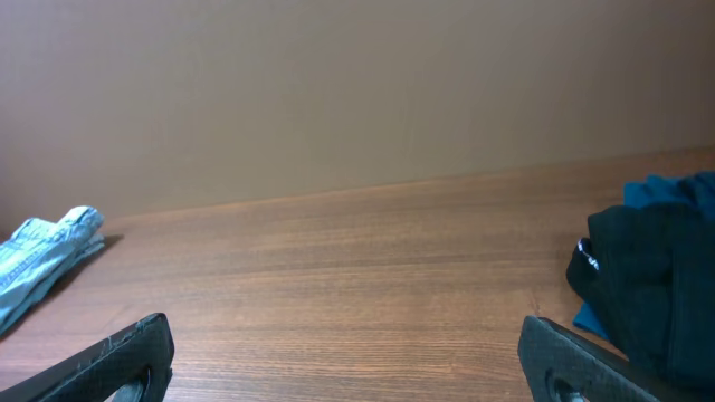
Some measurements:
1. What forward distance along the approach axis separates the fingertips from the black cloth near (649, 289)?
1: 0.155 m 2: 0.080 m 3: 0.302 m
1
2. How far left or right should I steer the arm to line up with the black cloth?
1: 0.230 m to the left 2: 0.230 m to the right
2
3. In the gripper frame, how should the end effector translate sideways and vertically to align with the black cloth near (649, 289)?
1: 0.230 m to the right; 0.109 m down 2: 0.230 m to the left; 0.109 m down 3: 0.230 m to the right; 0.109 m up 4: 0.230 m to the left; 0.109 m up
1
